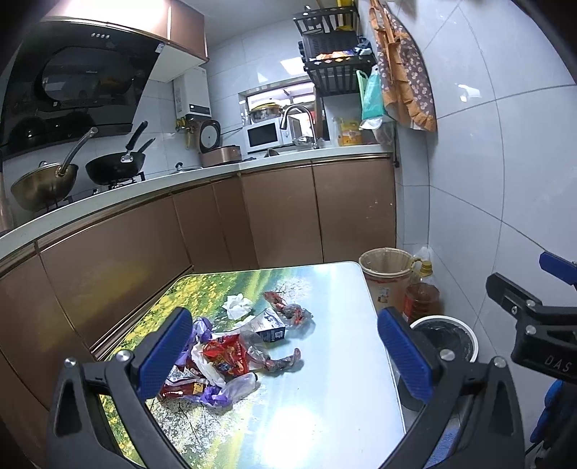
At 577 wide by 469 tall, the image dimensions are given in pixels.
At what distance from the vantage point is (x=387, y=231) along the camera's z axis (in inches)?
47.23

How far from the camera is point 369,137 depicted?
4.724ft

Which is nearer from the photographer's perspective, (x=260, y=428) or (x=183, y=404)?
(x=260, y=428)

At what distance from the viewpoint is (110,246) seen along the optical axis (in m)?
0.508

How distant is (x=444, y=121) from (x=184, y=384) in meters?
1.040

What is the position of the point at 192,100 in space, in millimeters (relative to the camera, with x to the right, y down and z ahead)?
(-742, -1137, 1377)

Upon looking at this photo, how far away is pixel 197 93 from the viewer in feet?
4.665

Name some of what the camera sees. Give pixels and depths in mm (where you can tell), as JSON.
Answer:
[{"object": "red-and-clear wrapper", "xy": [289, 308]}, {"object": "small dark carton", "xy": [272, 325], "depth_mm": 378}, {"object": "clear bag", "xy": [240, 386]}, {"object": "crumpled white tissue", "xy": [238, 305], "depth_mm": 465}, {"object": "red snack wrapper", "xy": [225, 357], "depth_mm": 294}, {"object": "twisted dark wrapper", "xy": [285, 363], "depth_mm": 311}]

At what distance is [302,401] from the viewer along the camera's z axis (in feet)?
0.834

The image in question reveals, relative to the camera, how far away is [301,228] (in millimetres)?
1337

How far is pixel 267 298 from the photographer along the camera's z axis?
0.459 meters

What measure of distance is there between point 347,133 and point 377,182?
0.601 meters

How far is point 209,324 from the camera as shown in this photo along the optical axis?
43.2 cm

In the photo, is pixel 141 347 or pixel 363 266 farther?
pixel 363 266

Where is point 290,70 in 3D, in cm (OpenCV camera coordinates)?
(4.3, -144.7, 144.4)

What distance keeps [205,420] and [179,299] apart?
40.0cm

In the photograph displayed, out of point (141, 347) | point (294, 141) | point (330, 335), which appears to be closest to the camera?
point (141, 347)

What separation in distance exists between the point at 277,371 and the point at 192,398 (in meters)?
0.143
